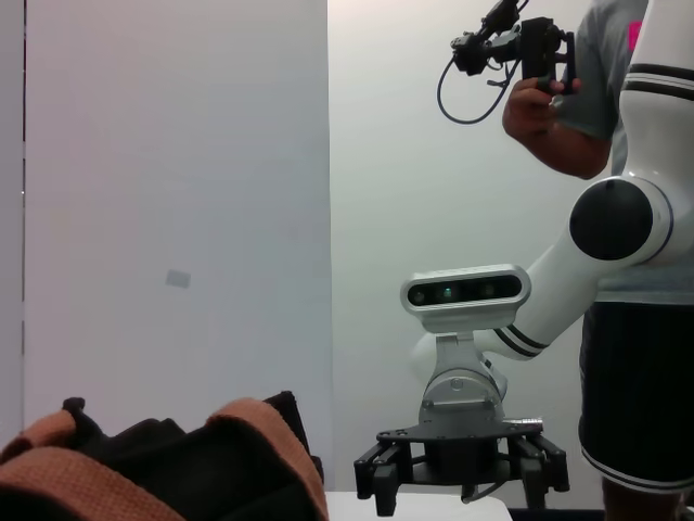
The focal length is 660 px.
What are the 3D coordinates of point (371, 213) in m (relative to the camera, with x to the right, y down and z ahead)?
(0.088, -0.139, 1.828)

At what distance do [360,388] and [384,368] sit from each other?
0.272 feet

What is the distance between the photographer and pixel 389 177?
1.841 meters

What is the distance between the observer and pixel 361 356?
178.8 cm

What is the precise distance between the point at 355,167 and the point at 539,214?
1.719 ft

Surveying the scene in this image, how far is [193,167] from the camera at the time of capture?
2.557 ft

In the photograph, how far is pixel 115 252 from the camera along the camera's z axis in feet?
2.519

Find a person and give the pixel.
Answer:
(630, 270)

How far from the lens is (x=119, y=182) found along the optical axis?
775 mm

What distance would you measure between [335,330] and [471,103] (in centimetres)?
74.8

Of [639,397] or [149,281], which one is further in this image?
[639,397]

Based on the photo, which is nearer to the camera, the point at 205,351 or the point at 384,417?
the point at 205,351

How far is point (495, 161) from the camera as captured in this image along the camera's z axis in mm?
1843

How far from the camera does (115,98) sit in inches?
30.93

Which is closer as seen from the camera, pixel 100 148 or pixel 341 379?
pixel 100 148

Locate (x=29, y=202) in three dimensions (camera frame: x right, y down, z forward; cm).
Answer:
(-35.5, -7.0, 76.4)

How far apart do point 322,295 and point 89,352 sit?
0.272m

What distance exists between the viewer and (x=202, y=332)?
76.1cm
